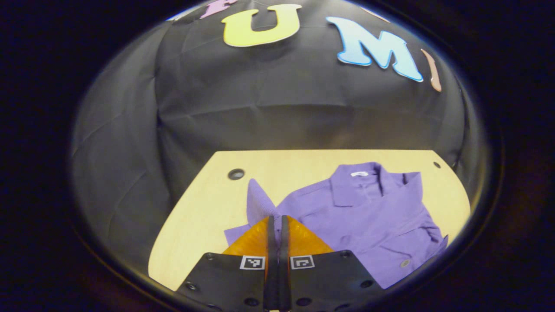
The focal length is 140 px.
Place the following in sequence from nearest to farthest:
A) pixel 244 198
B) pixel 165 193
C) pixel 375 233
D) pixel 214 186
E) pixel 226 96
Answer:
pixel 375 233 → pixel 244 198 → pixel 214 186 → pixel 226 96 → pixel 165 193

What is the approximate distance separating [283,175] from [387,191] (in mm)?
302

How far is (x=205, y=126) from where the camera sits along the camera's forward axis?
54.9 centimetres

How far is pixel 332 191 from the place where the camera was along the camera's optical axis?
11.85 inches

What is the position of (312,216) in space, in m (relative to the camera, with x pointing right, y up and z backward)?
(0.072, -0.140, -0.253)

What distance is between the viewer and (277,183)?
358mm

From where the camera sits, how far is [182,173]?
0.730 m

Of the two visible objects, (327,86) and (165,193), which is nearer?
(327,86)

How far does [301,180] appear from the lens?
365mm

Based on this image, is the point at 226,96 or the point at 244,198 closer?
the point at 244,198

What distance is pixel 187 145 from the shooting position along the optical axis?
62.0cm

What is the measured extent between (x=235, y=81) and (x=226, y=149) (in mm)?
337

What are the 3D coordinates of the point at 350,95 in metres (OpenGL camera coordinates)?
(0.259, 0.250, -0.394)

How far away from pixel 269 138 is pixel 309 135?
0.152 m

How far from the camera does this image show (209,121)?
534 millimetres

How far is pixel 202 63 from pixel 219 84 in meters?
0.177

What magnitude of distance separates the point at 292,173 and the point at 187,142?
22.90 inches

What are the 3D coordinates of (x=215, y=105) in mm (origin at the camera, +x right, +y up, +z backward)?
(-258, 243, -493)

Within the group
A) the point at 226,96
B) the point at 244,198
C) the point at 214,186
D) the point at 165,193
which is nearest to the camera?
the point at 244,198

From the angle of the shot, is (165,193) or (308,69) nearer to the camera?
(308,69)

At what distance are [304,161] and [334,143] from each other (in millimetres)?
165

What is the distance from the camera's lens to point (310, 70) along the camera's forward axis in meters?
0.375

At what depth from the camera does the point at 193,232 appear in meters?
0.225
